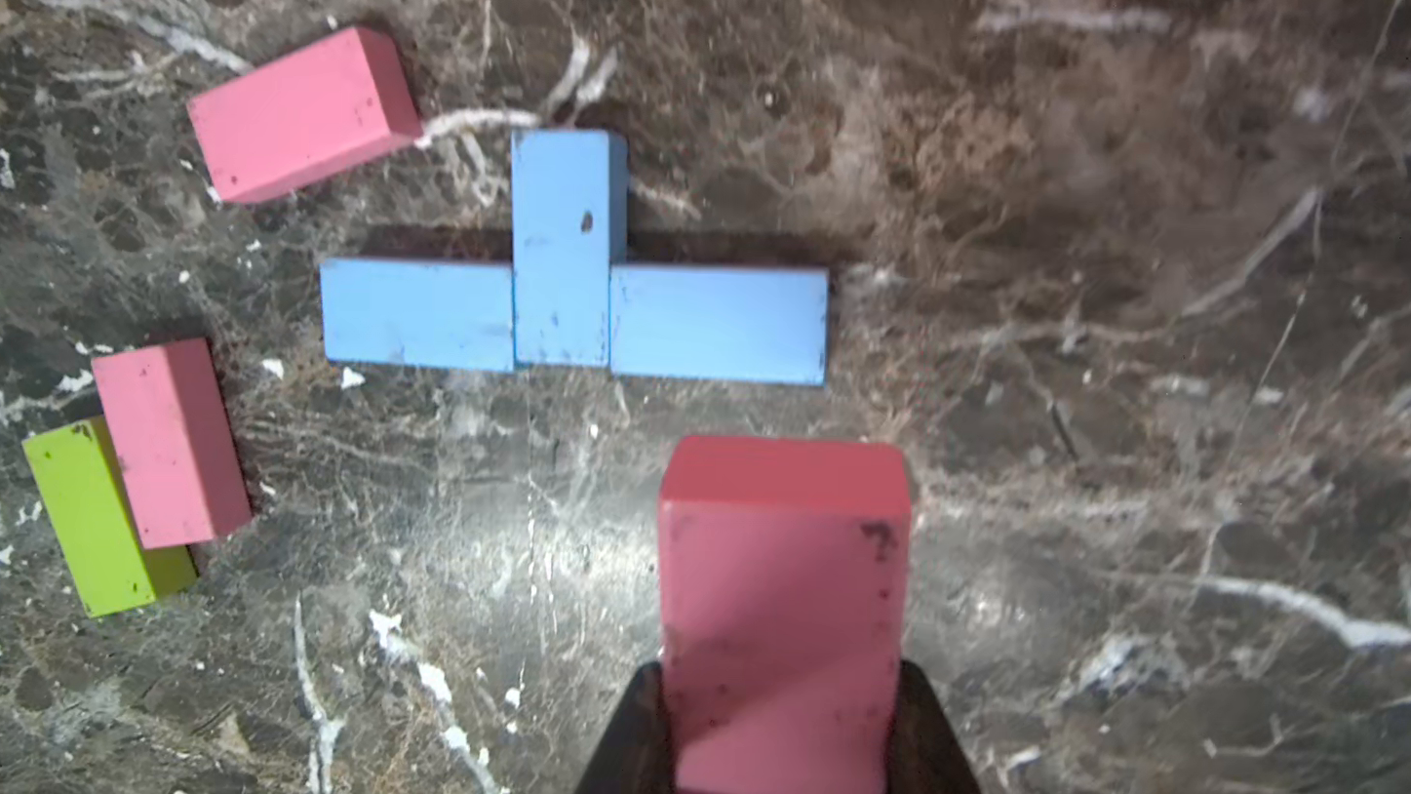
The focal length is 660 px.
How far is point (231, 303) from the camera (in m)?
0.21
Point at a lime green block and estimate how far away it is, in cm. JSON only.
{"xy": [124, 576], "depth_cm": 21.6}
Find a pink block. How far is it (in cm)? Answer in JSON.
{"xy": [787, 519], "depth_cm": 7.1}
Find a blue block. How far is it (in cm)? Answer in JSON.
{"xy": [695, 320], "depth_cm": 17.9}
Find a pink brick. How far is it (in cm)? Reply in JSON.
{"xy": [163, 402], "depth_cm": 20.6}
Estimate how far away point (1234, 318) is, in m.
0.17
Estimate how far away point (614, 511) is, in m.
0.20
